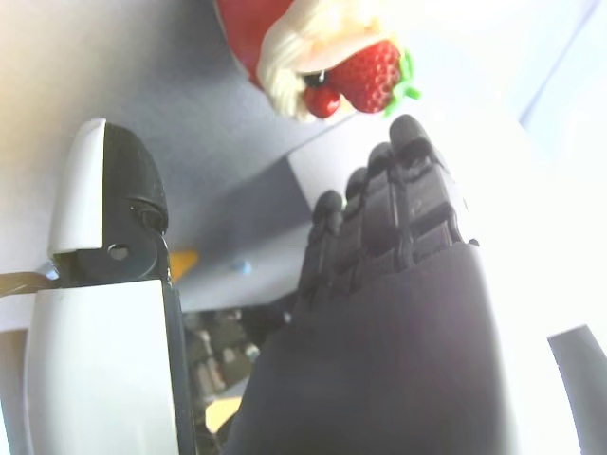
> What's the distance to the surface at (86, 90) from the camera position, in millimetres?
128 millimetres
> how far the surface at (180, 51) from the surface at (44, 38)
(Unit: millimetres)
46 millimetres
> Work out how far the surface at (204, 112) is from the camera's viewpoint. (Unit: millimetres)
166 millimetres
> From the viewpoint of this shot, is the surface at (44, 38) under 50 millimetres away? Write 1 for yes and 0 for no.
0
> Where along the depth axis is the surface at (3, 218), counting from the camera, in millimetres?
171 millimetres
> What's the depth to the surface at (303, 153), in millimetres?
230 millimetres
> How far into the scene is the surface at (82, 83), counting from the camera, in millimetres?
124 millimetres
> Work out how far the surface at (3, 218) is from the surface at (82, 83). (Unit: millimetres)
108 millimetres
